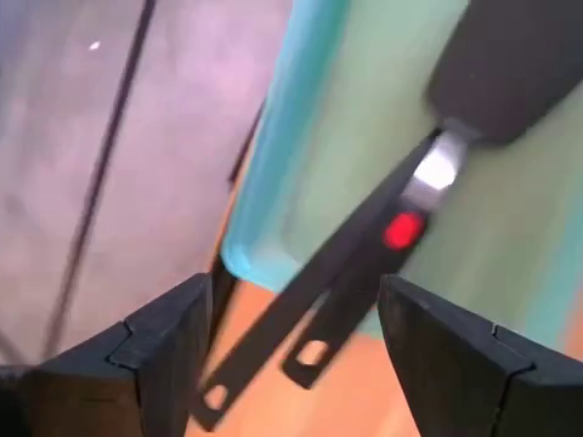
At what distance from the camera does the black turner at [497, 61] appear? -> 23.9 cm
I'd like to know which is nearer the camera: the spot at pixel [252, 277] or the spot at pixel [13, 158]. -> The spot at pixel [252, 277]
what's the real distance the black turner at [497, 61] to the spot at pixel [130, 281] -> 156.6 cm
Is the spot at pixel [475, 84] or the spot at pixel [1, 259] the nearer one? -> The spot at pixel [475, 84]
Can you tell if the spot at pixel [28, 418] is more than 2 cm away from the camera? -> Yes
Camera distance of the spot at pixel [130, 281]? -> 155.3 cm
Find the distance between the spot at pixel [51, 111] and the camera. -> 186.3 cm
